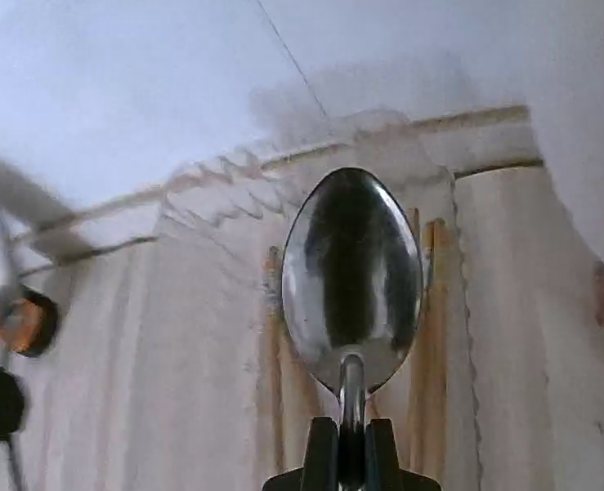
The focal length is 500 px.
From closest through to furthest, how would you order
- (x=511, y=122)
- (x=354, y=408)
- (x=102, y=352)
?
(x=354, y=408) < (x=511, y=122) < (x=102, y=352)

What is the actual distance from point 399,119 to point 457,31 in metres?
0.07

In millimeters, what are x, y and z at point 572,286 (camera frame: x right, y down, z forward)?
(150, 20, 252)

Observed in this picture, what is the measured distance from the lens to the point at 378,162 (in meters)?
0.29

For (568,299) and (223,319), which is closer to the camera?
(568,299)

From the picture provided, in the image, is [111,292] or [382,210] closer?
[382,210]

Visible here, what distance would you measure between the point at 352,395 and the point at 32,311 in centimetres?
40.8

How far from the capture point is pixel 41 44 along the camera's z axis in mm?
213

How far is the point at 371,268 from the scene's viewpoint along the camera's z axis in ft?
0.40

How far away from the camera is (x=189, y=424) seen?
321 millimetres

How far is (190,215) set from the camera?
0.34 m

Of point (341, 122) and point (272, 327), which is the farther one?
point (272, 327)

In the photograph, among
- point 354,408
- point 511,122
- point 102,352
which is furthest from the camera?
point 102,352

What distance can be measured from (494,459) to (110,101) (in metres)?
0.28

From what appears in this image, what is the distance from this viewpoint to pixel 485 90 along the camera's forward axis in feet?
0.77

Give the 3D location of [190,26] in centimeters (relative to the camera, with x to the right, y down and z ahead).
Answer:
(-5.2, -10.0, 21.0)

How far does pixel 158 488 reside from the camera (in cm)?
31.0

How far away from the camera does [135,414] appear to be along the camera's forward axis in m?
0.34

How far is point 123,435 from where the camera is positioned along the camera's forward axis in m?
0.34

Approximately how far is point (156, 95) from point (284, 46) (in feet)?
0.24

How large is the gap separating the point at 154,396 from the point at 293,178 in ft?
0.60

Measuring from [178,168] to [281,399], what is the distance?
15.5 cm

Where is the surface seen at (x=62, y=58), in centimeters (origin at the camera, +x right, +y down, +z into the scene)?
(-12.1, -9.6, 22.2)
